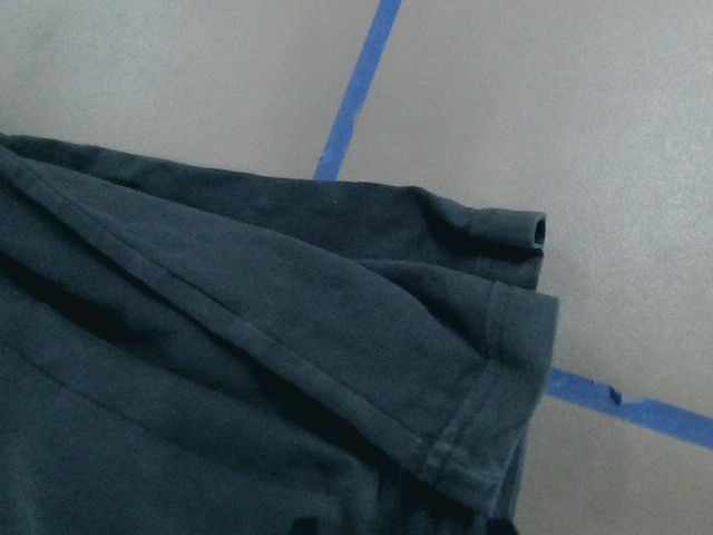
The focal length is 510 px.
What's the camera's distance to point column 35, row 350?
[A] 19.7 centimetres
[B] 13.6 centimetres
A
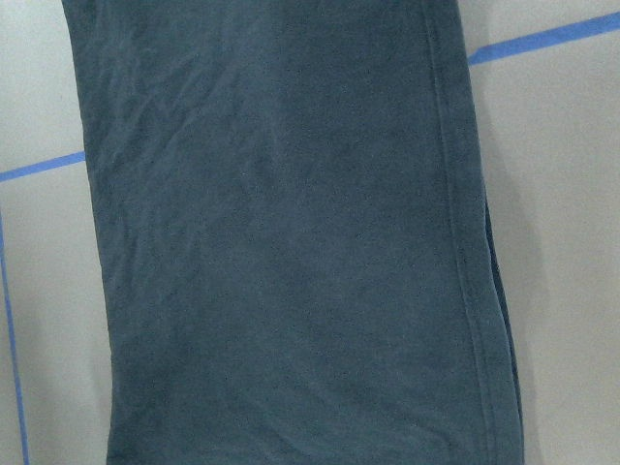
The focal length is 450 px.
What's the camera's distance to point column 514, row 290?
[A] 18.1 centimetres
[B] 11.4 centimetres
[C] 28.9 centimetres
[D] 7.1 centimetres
C
